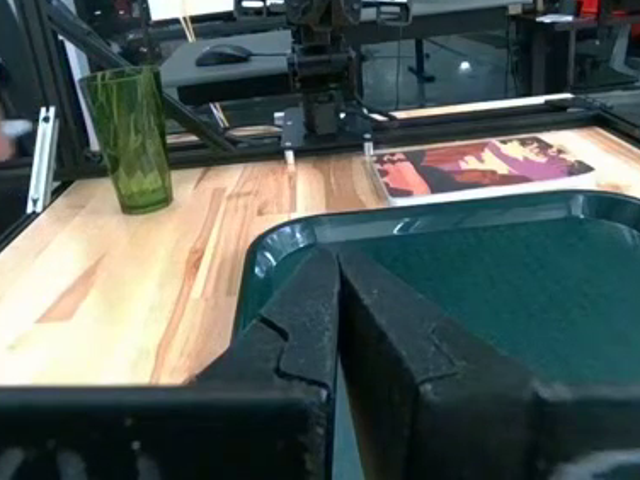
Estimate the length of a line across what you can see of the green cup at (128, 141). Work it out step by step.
Actual size ≈ 6.8 cm
Opposite edges: (101, 145), (163, 136)
Apparent size = √((163 - 101)² + (145 - 136)²) = 63 px
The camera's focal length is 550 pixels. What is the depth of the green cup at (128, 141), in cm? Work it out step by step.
Depth = focal length × actual size / apparent size = 550 × 6.8 / 63 = 59.4 cm
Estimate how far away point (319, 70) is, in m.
0.712
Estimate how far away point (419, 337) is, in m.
0.069
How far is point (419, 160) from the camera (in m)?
0.673
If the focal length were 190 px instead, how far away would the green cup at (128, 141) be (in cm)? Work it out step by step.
Depth = focal length × actual size / apparent size = 190 × 6.8 / 63 = 20.5 cm
